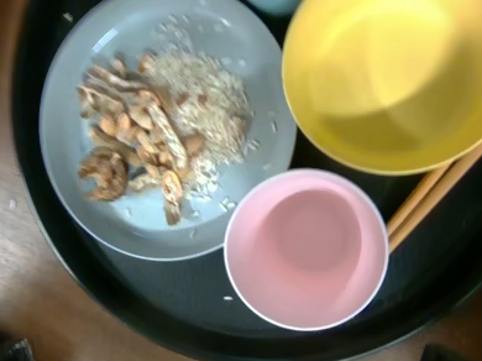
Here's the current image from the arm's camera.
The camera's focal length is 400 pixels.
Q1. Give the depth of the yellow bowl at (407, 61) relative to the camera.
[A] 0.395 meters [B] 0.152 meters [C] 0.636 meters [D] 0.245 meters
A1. [D] 0.245 meters

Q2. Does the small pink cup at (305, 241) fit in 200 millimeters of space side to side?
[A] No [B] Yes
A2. [B] Yes

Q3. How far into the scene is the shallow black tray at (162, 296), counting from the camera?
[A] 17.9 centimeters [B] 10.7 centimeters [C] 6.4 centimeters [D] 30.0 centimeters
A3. [D] 30.0 centimeters

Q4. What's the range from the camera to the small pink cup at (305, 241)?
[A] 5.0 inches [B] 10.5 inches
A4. [B] 10.5 inches

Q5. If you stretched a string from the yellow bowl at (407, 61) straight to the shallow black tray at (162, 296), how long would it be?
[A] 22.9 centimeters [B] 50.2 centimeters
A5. [A] 22.9 centimeters

